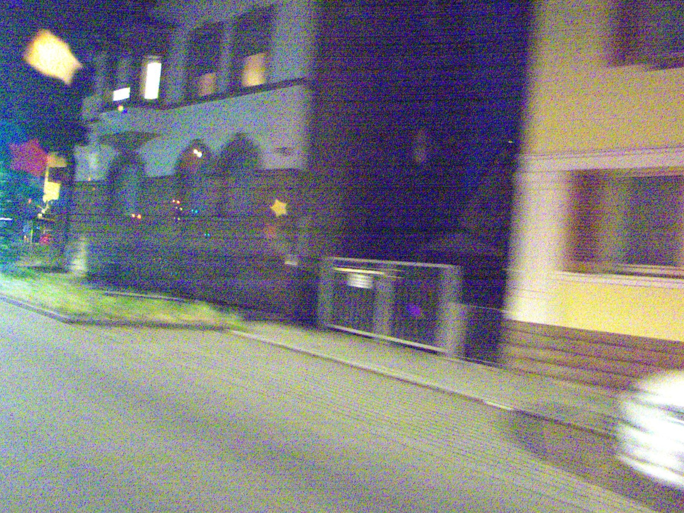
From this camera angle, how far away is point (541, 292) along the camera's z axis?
273 inches

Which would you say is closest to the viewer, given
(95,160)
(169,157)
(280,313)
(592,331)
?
(592,331)

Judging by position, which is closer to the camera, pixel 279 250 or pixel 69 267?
pixel 279 250

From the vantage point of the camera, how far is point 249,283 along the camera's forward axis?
9.87 meters

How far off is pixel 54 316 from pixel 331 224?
644cm

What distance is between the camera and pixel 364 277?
8.59m

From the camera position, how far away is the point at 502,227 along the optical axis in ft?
100

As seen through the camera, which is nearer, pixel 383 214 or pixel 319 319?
pixel 319 319

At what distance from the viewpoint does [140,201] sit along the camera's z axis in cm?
1225

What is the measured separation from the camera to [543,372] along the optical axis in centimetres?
681

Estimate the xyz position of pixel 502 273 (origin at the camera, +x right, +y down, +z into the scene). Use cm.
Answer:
(465, 48, 1242)

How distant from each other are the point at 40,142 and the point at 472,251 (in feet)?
38.0

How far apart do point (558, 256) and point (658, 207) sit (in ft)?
5.18

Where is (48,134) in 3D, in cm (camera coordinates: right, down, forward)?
(-654, -262, 925)

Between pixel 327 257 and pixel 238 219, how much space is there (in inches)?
96.1

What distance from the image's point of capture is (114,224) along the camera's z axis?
12.8m

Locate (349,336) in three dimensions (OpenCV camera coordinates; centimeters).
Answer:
(15, 155, 845)

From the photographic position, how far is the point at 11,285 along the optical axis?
29.7ft

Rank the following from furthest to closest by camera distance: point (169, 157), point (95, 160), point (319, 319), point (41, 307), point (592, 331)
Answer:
point (95, 160) → point (169, 157) → point (319, 319) → point (41, 307) → point (592, 331)

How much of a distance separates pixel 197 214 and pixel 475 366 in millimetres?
7906

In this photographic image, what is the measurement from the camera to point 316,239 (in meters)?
10.5

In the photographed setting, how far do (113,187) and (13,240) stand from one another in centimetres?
332

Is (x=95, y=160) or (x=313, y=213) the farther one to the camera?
(x=95, y=160)
